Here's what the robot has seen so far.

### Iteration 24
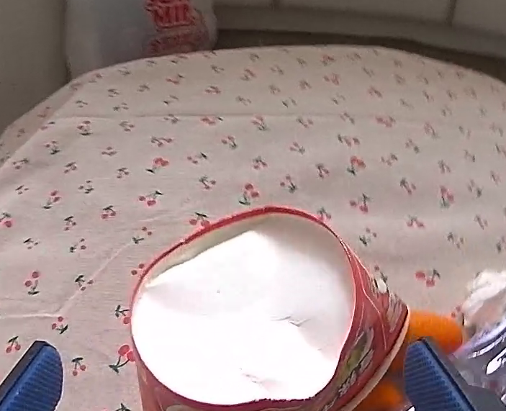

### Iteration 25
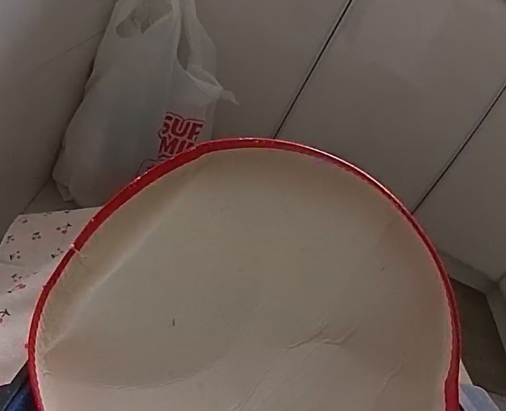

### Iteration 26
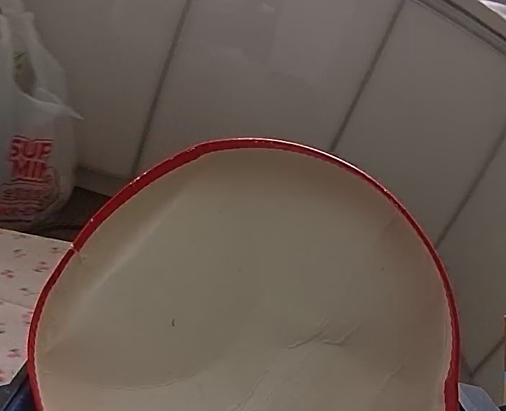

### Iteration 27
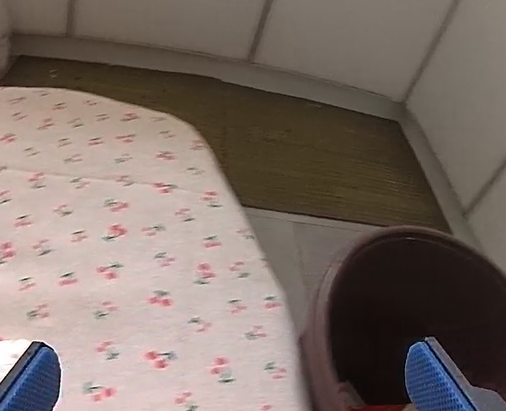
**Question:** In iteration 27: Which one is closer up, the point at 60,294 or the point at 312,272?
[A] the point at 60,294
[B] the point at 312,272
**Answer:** A

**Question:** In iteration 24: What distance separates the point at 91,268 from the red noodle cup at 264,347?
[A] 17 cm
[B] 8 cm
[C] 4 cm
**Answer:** A

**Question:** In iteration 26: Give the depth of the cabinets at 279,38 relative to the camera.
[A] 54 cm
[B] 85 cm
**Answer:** B

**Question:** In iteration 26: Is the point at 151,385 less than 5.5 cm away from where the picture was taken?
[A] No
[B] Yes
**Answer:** A

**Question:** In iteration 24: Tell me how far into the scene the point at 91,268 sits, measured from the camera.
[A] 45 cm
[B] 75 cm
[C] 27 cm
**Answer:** C

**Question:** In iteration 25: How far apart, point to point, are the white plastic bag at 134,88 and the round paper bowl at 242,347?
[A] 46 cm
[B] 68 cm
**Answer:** B

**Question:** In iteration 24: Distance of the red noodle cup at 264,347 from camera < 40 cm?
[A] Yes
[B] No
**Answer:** A

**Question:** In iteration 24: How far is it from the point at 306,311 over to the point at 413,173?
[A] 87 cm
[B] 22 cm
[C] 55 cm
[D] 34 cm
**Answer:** B

